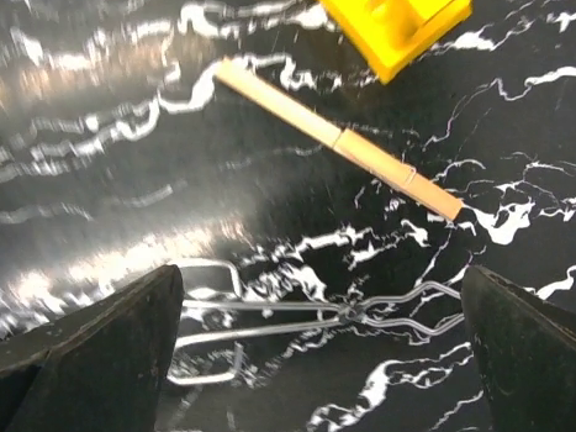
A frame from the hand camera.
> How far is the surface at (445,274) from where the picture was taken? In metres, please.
The surface at (445,274) sits about 0.315m away.
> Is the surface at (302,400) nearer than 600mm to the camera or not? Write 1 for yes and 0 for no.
1
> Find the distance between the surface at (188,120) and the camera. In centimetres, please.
31.0cm.
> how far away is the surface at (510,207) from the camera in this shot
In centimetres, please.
Its depth is about 31.8cm.
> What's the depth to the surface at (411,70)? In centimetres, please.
The camera is 31.7cm from the surface at (411,70).
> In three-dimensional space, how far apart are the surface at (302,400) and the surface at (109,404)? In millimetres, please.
They're about 227mm apart.
